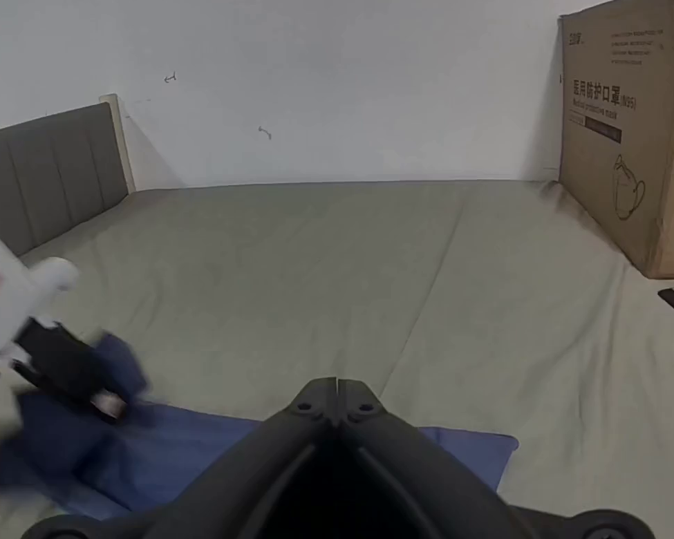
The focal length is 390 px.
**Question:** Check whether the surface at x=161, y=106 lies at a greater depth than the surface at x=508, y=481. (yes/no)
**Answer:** yes

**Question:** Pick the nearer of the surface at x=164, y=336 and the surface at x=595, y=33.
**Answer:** the surface at x=164, y=336

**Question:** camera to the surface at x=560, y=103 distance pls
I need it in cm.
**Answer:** 97.2 centimetres

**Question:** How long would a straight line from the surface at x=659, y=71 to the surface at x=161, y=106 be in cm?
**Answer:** 141.2 centimetres

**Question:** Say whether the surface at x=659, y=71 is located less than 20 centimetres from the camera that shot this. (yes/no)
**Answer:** no

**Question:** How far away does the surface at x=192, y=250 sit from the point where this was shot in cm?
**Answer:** 81.0 centimetres

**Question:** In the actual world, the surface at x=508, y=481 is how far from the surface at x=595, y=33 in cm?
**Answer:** 91.6 centimetres

